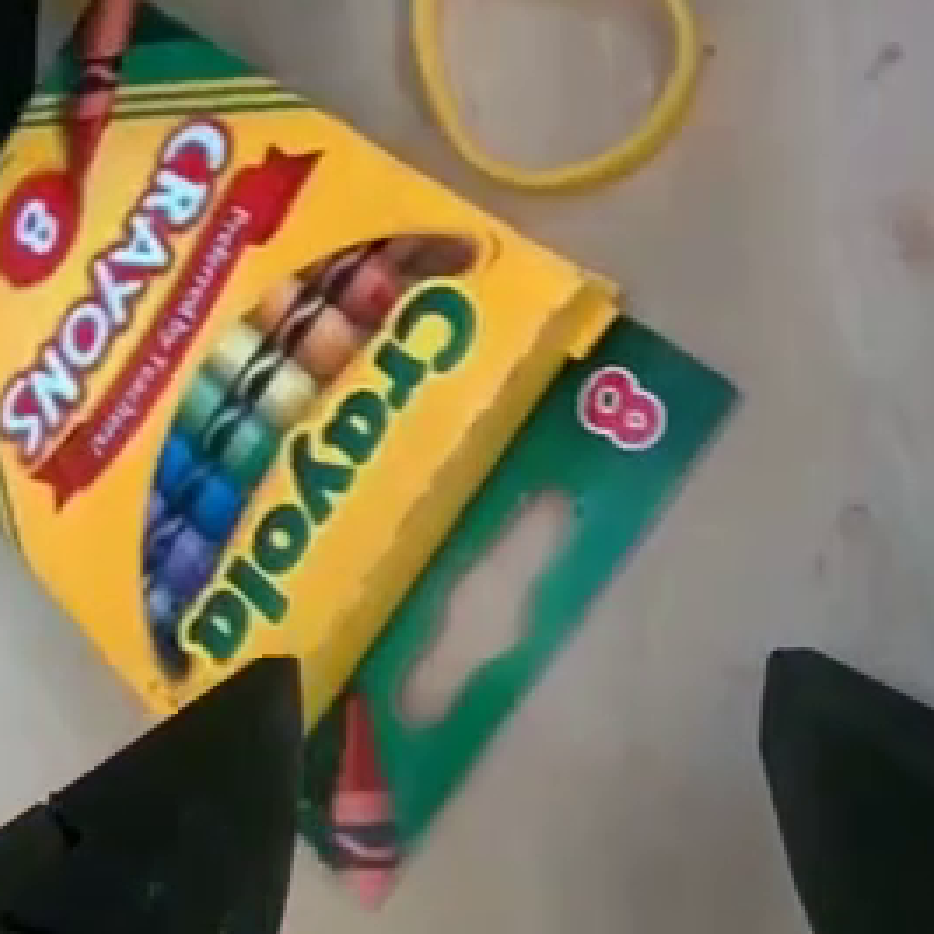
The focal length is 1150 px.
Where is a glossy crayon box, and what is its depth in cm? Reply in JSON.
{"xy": [236, 344], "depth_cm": 13.5}
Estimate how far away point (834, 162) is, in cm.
11.6
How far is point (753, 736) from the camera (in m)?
0.11
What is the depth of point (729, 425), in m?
0.12
